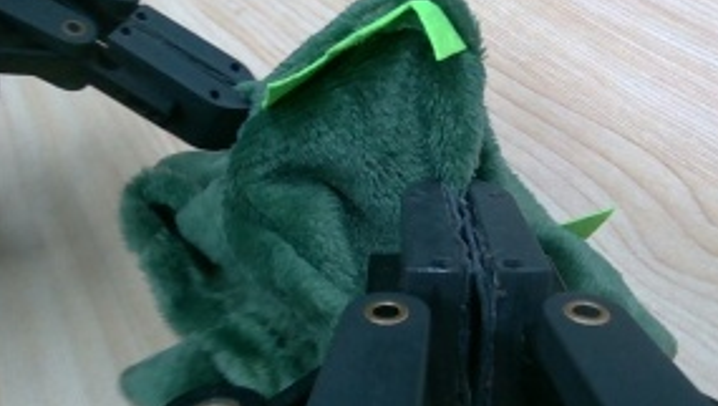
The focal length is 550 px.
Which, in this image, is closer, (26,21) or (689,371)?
(26,21)

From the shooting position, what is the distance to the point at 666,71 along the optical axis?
0.750ft

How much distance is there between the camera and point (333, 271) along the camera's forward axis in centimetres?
11.6

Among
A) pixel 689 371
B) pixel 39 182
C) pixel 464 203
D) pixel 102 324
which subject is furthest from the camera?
pixel 39 182

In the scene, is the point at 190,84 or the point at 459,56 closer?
the point at 459,56

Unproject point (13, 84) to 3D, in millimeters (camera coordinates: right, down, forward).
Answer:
(-223, -77, 371)

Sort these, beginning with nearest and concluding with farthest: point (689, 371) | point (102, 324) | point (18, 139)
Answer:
point (689, 371) < point (102, 324) < point (18, 139)

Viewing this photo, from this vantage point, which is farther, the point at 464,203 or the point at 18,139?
the point at 18,139

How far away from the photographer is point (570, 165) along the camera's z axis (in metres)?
0.214

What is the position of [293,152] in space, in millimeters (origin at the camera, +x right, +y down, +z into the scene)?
(-14, -11, 124)

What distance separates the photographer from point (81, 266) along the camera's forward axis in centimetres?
25.5

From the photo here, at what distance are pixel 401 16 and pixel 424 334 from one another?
0.068 m

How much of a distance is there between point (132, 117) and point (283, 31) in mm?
98

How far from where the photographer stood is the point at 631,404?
0.052 m

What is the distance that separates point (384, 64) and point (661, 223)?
0.130 metres

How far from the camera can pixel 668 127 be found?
21.1cm

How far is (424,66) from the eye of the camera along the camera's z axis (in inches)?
4.53

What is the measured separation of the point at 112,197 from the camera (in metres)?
0.277

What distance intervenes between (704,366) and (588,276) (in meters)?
0.059

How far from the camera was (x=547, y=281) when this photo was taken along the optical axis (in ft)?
0.252

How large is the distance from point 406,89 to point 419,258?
0.049 metres

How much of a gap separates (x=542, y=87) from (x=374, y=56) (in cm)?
15.0

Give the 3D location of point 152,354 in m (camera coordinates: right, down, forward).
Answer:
(-0.078, 0.057, 0.216)
